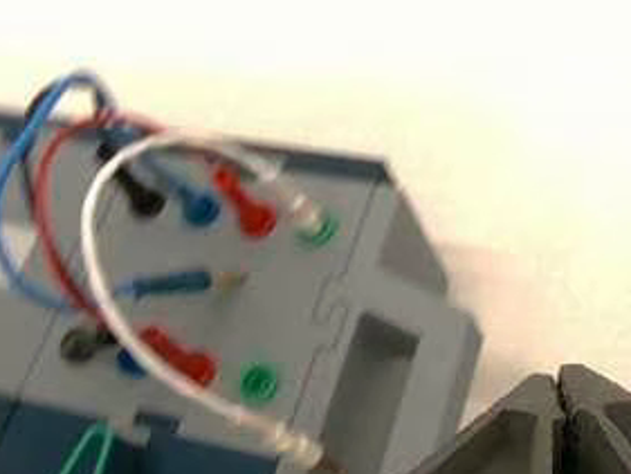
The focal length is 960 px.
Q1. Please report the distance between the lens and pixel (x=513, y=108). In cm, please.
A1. 43.2 centimetres

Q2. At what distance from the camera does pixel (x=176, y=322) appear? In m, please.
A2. 0.335 metres

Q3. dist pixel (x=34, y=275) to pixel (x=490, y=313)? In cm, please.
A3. 17.2 centimetres

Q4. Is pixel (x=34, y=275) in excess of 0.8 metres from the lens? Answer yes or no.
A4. no

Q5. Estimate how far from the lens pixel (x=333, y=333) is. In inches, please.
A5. 12.3 inches

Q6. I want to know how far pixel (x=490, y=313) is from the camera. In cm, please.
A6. 38.9 centimetres

